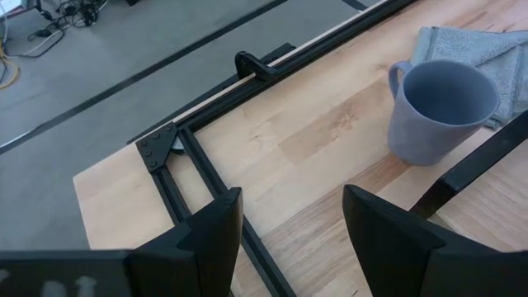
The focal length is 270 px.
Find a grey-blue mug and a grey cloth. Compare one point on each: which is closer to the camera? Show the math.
Grey-blue mug: at (446, 94), depth ≈ 30.4 cm
Grey cloth: at (492, 50), depth ≈ 38.1 cm
Depths: 30.4 < 38.1
Closer to the camera: grey-blue mug
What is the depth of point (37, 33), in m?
2.181
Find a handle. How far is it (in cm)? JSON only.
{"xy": [404, 66], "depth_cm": 30.8}
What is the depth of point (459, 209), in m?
0.160
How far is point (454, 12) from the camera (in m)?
0.461
